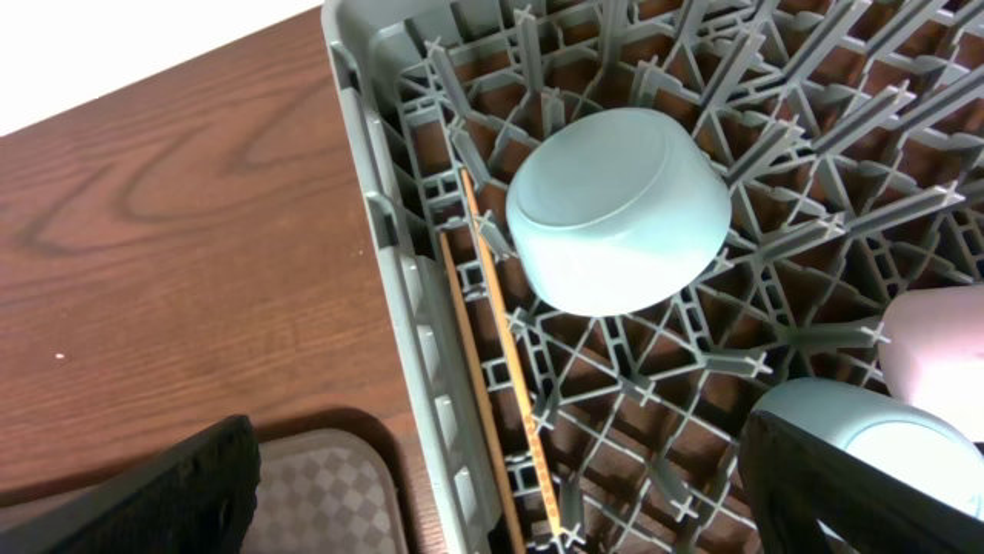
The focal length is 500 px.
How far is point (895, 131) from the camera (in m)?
0.305
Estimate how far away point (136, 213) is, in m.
0.406
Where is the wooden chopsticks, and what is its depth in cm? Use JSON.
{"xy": [512, 367], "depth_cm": 31.7}
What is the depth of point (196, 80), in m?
0.414
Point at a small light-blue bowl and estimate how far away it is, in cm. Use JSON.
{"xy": [615, 208], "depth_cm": 22.7}
